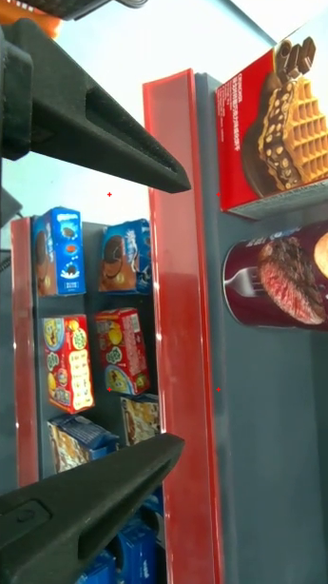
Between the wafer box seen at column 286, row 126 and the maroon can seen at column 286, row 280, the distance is 0.09 meters.
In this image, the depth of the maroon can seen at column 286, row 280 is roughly 0.19 meters.
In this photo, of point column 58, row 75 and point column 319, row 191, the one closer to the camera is point column 58, row 75.
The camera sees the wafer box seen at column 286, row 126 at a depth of 0.19 meters.
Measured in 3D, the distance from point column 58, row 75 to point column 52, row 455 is 0.52 meters.
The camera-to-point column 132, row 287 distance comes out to 0.50 meters.
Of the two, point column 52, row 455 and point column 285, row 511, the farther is point column 52, row 455.
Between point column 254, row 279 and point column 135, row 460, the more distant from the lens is point column 254, row 279.
